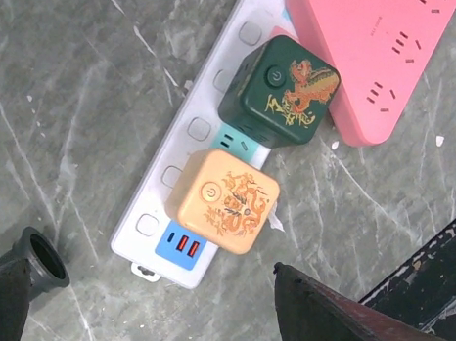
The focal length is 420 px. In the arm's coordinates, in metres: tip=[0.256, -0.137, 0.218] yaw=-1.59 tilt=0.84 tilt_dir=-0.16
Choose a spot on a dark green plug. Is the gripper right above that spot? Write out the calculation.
Dark green plug: at (274, 105)
Spot straight below the gripper: (123, 229)
Gap right in the image ≈ 0.093 m
Gap up in the image ≈ 0.087 m
Image right, in the arm's axes = (cos(yaw), sin(yaw)) = (cos(-1.59), sin(-1.59)) = (-0.019, -1.000)
Image up, in the arm's axes = (-sin(yaw), cos(yaw)) = (1.000, -0.019)
Move = gap right × image right + gap up × image up = 0.093 × (-0.019, -1.000) + 0.087 × (1.000, -0.019) = (0.085, -0.095) m
Goal = tip + move = (0.256, -0.137) + (0.085, -0.095) = (0.341, -0.232) m
Length of the move = √(0.085² + (-0.095)²) = 0.127 m
Lined up (within 0.02 m)? 0.127 ≥ 0.02, so no
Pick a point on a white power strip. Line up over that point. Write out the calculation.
White power strip: at (256, 17)
Spot straight below the gripper: (123, 229)
Gap right in the image ≈ 0.101 m
Gap up in the image ≈ 0.166 m
Image right, in the arm's axes = (cos(yaw), sin(yaw)) = (cos(-1.59), sin(-1.59)) = (-0.019, -1.000)
Image up, in the arm's axes = (-sin(yaw), cos(yaw)) = (1.000, -0.019)
Move = gap right × image right + gap up × image up = 0.101 × (-0.019, -1.000) + 0.166 × (1.000, -0.019) = (0.164, -0.104) m
Goal = tip + move = (0.256, -0.137) + (0.164, -0.104) = (0.420, -0.241) m
Length of the move = √(0.164² + (-0.104)²) = 0.194 m
Already lined up (within 0.02 m)? 0.194 ≥ 0.02, so no
